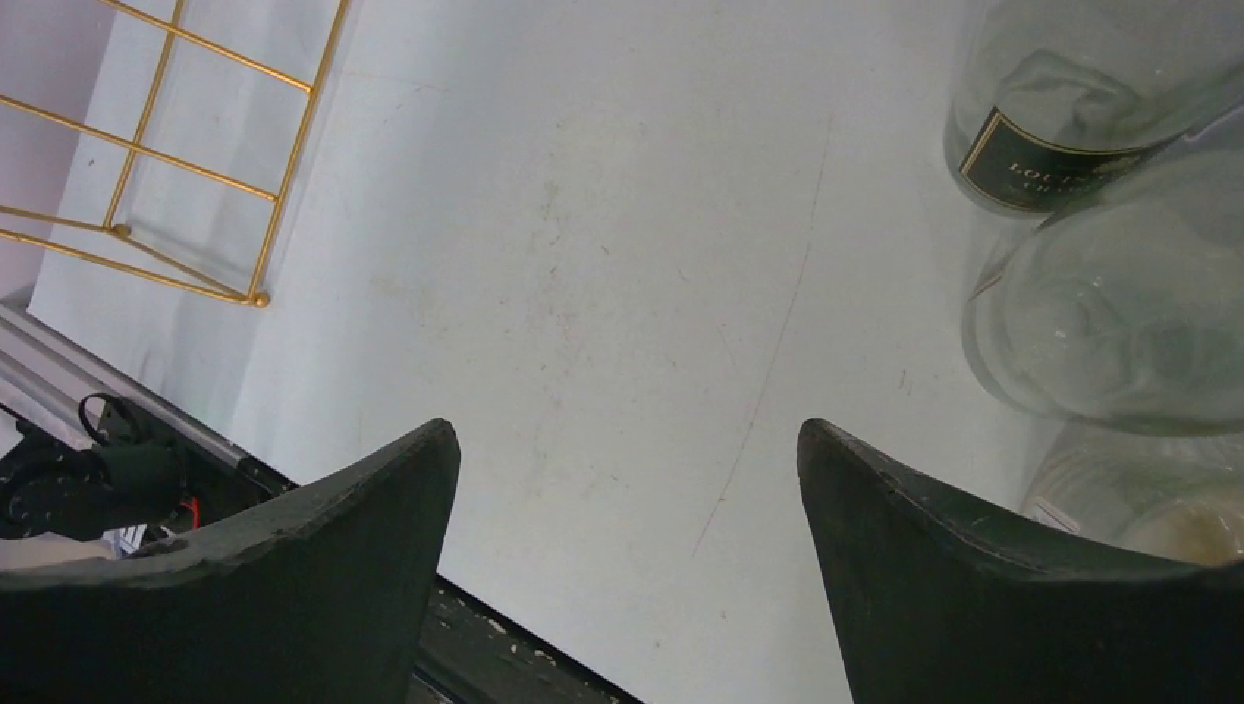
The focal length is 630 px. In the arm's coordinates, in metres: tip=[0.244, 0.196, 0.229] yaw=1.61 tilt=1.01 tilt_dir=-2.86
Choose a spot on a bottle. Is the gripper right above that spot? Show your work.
Bottle: pixel (1099, 74)
Where the gripper would land: (773, 412)
Error right in the picture ≈ 0.122 m
Error up in the picture ≈ 0.102 m
Picture right, in the arm's axes = (cos(yaw), sin(yaw)) = (cos(1.61), sin(1.61)) = (-0.039, 0.999)
Picture up, in the arm's axes = (-sin(yaw), cos(yaw)) = (-0.999, -0.039)
Move = error right × picture right + error up × picture up = 0.122 × (-0.039, 0.999) + 0.102 × (-0.999, -0.039) = (-0.107, 0.118) m
Goal = tip + move = (0.244, 0.196) + (-0.107, 0.118) = (0.137, 0.314) m
Distance to move = √((-0.107)² + 0.118²) = 0.159 m
Lined up (within 0.02 m)? 0.159 ≥ 0.02, so no
